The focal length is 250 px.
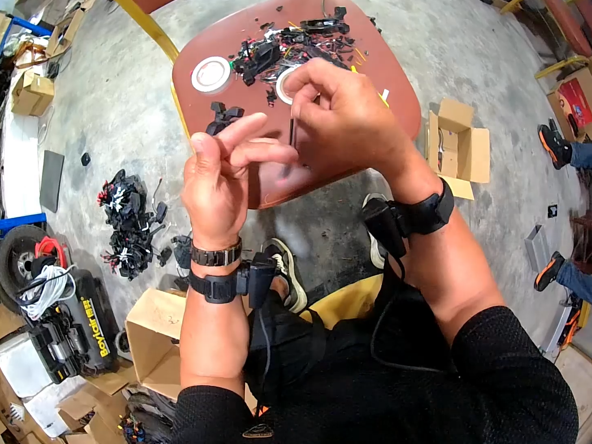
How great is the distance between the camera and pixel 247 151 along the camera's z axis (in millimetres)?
230

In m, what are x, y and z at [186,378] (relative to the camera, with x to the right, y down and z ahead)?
(-0.148, 0.217, 0.270)

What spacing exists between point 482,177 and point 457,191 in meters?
0.11

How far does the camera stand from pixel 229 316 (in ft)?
0.94

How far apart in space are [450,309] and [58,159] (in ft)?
5.44

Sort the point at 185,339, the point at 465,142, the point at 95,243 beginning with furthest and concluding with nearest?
the point at 95,243, the point at 465,142, the point at 185,339

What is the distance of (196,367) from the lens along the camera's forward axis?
27.2cm

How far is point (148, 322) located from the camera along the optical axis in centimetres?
61.0

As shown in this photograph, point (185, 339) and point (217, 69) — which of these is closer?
point (185, 339)

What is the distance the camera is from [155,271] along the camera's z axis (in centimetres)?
88.0

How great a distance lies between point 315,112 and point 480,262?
248mm

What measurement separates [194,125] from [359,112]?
304 mm

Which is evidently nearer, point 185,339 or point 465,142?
point 185,339

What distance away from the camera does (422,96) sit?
76.4 cm

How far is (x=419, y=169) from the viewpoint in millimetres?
213

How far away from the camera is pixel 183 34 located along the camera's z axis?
0.79 metres

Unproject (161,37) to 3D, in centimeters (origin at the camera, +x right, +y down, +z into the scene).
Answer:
(-27.6, -39.1, 36.0)

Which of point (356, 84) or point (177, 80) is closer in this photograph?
point (356, 84)

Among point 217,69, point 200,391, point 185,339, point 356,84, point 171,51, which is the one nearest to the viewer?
point 356,84

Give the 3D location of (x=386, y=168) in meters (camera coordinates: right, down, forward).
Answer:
(0.085, -0.050, 0.220)

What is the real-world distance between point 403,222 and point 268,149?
6.11 inches

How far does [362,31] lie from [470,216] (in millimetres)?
792

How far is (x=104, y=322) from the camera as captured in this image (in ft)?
2.83
